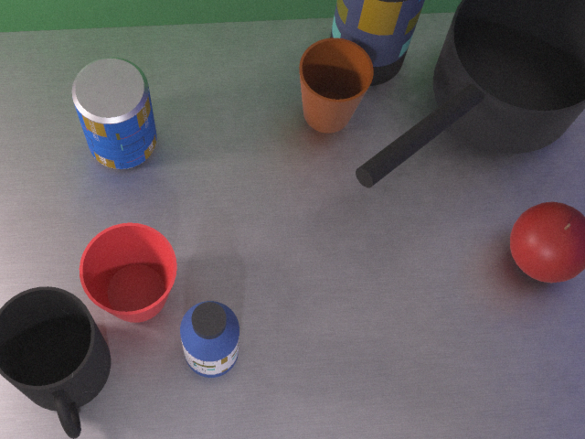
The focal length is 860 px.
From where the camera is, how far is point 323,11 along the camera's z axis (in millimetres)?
1321

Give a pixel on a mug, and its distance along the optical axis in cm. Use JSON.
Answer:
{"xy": [50, 351], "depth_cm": 82.9}

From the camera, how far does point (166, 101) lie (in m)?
0.946

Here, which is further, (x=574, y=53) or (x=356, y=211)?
(x=574, y=53)

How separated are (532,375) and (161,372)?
36.7cm

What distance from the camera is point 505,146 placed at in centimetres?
93.6

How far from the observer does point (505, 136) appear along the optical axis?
91.6 cm

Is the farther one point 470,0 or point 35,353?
point 470,0

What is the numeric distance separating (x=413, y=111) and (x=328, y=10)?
41.8cm

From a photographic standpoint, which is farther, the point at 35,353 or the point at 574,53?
the point at 574,53

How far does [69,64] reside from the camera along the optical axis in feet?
3.132

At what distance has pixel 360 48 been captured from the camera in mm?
885

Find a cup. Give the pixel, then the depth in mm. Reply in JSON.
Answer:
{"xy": [335, 80], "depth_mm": 941}

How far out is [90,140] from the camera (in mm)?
867

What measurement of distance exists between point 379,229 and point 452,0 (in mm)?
568

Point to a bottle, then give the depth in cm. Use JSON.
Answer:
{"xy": [210, 338], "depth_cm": 73.9}

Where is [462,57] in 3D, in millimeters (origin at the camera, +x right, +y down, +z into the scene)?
(195, -186, 988)

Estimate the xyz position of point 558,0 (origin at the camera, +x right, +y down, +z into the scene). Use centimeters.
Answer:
(28.9, -23.9, 94.3)

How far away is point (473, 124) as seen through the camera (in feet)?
3.024

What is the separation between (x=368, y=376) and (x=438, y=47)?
395 millimetres
